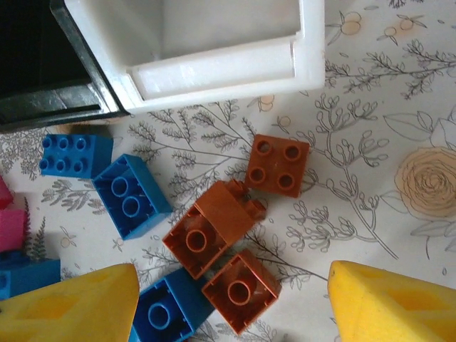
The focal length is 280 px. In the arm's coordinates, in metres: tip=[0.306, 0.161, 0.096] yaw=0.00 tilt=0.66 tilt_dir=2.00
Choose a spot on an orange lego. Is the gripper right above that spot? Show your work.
Orange lego: at (222, 215)
Spot straight below the gripper: (274, 247)
Error right in the image ≈ -0.022 m
Error up in the image ≈ 0.020 m
Image right, in the arm's axes = (cos(yaw), sin(yaw)) = (cos(0.00), sin(0.00)) = (1.000, 0.000)
Image up, in the arm's axes = (-sin(yaw), cos(yaw)) = (0.000, 1.000)
Move = error right × image right + error up × image up = -0.022 × (1.000, 0.000) + 0.020 × (0.000, 1.000) = (-0.022, 0.020) m
Goal = tip + move = (0.306, 0.161) + (-0.022, 0.020) = (0.284, 0.181) m
Distance to move = √((-0.022)² + 0.020²) = 0.030 m
Lined up (within 0.02 m)? 0.030 ≥ 0.02, so no
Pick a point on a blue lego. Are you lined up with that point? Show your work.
Blue lego: at (78, 156)
Spot straight below the gripper: (274, 247)
Error right in the image ≈ -0.134 m
Error up in the image ≈ 0.063 m
Image right, in the arm's axes = (cos(yaw), sin(yaw)) = (cos(0.00), sin(0.00)) = (1.000, 0.000)
Image up, in the arm's axes = (-sin(yaw), cos(yaw)) = (0.000, 1.000)
Move = error right × image right + error up × image up = -0.134 × (1.000, 0.000) + 0.063 × (0.000, 1.000) = (-0.134, 0.063) m
Goal = tip + move = (0.306, 0.161) + (-0.134, 0.063) = (0.172, 0.224) m
Distance to move = √((-0.134)² + 0.063²) = 0.148 m
Lined up (within 0.02 m)? 0.148 ≥ 0.02, so no
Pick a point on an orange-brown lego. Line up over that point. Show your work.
Orange-brown lego: at (276, 167)
Spot straight below the gripper: (274, 247)
Error right in the image ≈ 0.006 m
Error up in the image ≈ 0.046 m
Image right, in the arm's axes = (cos(yaw), sin(yaw)) = (cos(0.00), sin(0.00)) = (1.000, 0.000)
Image up, in the arm's axes = (-sin(yaw), cos(yaw)) = (0.000, 1.000)
Move = error right × image right + error up × image up = 0.006 × (1.000, 0.000) + 0.046 × (0.000, 1.000) = (0.006, 0.046) m
Goal = tip + move = (0.306, 0.161) + (0.006, 0.046) = (0.312, 0.207) m
Distance to move = √(0.006² + 0.046²) = 0.046 m
Lined up to begin with (within 0.02 m)? 0.046 ≥ 0.02, so no
